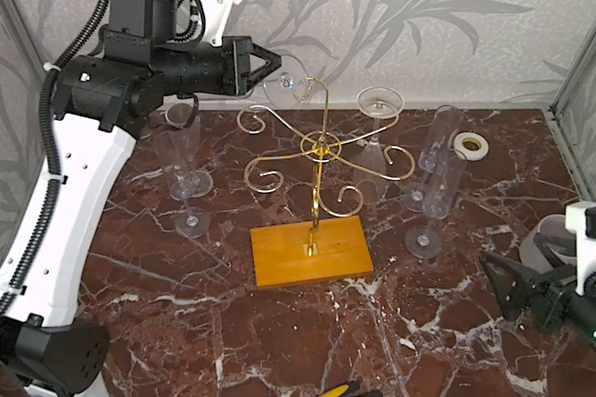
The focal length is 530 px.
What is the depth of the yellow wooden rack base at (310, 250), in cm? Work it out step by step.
Actual size ≈ 21.5 cm
Edges: (253, 257), (367, 243)
Size in pixels = √((367 - 253)² + (257 - 243)²) = 115 px
Depth = focal length × actual size / size in pixels = 530 × 21.5 / 115 = 99.1 cm
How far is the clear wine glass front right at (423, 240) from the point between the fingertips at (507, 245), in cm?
36.0
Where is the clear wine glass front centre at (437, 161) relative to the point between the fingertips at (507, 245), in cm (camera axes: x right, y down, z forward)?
1.6, -9.8, 35.5
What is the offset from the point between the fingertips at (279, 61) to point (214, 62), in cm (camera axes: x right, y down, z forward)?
-7.1, 1.7, -8.5
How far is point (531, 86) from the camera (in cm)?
124.8
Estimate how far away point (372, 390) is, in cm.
83.8
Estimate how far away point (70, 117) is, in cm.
47.3
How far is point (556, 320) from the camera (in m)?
0.566
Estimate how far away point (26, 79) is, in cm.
114.5
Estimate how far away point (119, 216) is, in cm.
105.0
